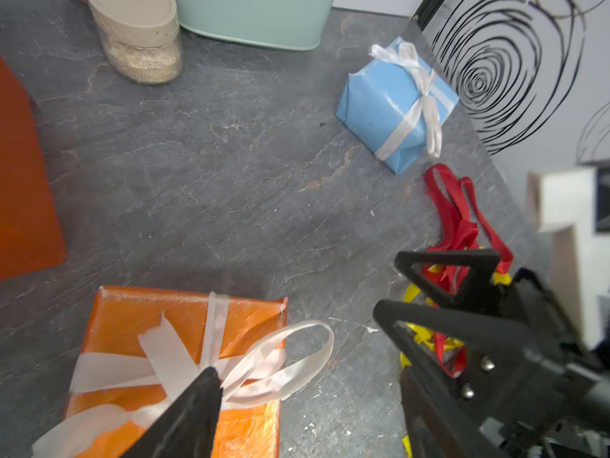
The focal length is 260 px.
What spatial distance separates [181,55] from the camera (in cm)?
32.3

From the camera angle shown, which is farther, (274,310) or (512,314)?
(274,310)

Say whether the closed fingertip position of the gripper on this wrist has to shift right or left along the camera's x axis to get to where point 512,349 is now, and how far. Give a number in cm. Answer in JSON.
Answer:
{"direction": "right", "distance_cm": 9.8}

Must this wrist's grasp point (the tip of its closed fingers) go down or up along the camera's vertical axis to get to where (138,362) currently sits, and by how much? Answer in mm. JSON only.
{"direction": "down", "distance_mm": 29}

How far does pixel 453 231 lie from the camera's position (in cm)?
39.2

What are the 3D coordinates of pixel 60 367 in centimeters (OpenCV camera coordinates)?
(-20.2, 10.7, 21.3)

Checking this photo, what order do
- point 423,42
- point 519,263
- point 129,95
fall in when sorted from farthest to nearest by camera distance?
point 423,42
point 519,263
point 129,95

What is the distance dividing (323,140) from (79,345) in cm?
35.1

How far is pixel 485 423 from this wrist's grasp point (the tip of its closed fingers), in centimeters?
11.2

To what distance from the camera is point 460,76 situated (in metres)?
0.590

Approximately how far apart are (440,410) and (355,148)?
1.221 ft

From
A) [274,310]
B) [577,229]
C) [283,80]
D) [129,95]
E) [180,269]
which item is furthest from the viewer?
[283,80]

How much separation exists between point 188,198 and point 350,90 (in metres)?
0.255

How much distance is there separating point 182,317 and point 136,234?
0.419ft

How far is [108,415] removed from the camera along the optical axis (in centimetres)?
15.2

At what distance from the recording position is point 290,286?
297 millimetres

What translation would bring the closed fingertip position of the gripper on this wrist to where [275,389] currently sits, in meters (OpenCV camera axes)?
(-0.023, 0.059, 0.093)

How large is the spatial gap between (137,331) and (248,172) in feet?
0.678

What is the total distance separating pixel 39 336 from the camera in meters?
0.215

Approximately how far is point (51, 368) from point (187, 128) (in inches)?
10.01

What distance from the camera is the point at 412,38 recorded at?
0.563 meters

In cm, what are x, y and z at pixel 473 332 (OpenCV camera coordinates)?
(8.9, 5.1, 13.2)

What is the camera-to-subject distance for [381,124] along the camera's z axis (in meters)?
0.363

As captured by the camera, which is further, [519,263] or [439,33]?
[439,33]

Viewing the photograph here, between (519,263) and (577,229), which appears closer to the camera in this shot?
(577,229)

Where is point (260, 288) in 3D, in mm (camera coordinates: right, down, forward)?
(-49, 62, 286)

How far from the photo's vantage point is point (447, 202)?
1.325 ft
